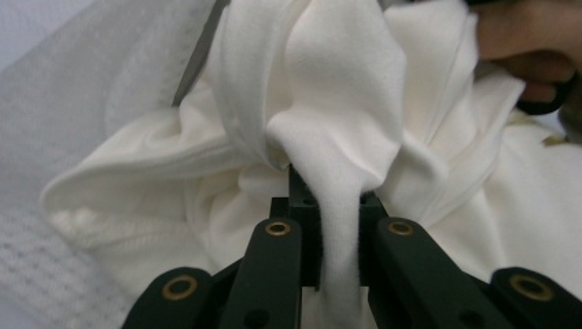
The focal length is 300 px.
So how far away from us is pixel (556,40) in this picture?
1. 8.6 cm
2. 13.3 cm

2

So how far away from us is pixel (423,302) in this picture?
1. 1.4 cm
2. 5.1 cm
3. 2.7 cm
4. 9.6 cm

2

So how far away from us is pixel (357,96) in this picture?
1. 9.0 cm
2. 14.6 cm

1

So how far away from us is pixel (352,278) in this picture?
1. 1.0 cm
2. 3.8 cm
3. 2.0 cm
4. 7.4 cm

4

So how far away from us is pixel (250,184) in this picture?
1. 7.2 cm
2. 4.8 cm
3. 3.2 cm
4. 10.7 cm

4

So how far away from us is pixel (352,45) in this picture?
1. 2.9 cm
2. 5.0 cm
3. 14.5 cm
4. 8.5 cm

4

